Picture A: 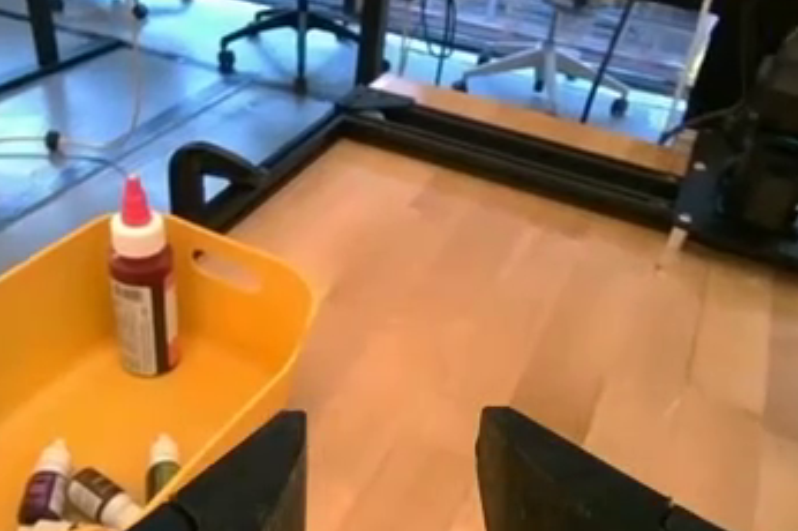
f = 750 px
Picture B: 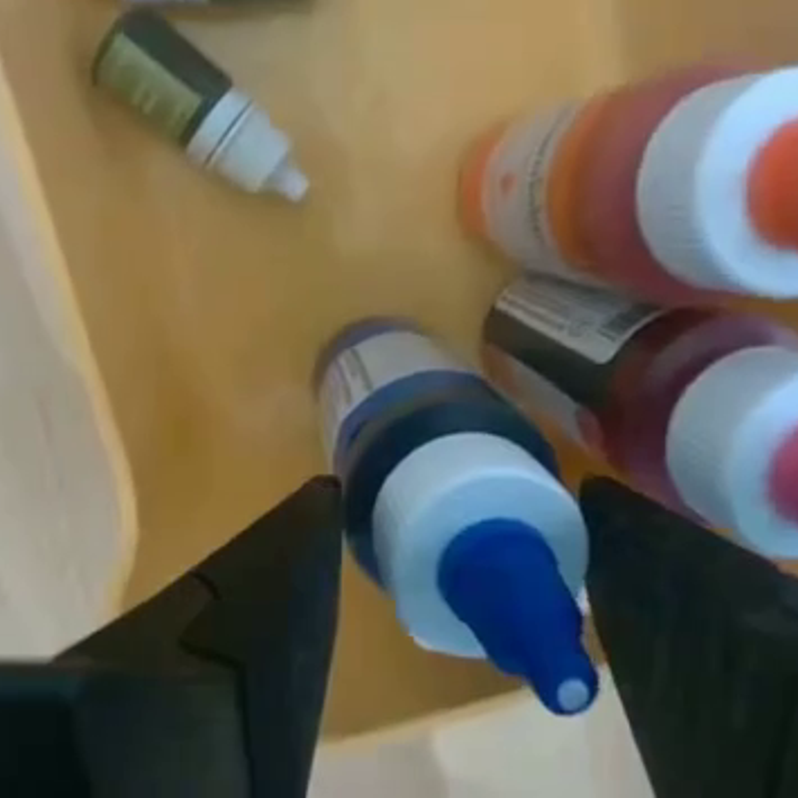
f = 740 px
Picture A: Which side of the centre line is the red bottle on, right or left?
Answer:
left
